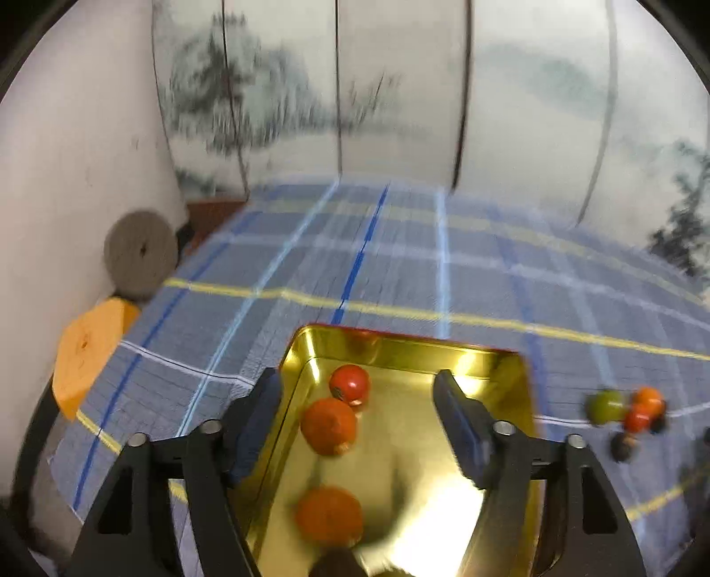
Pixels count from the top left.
Weighing the spot at pixel column 319, row 156 against the spot at pixel column 469, row 393 for camera distance, the nearer is the spot at pixel column 469, row 393.
The spot at pixel column 305, row 485 sits sixteen centimetres from the camera.
The distance from the camera to the spot at pixel column 289, row 396 comes out to nineteen centimetres.
From the lens, the spot at pixel column 223, row 391 is about twenty-one centimetres away.
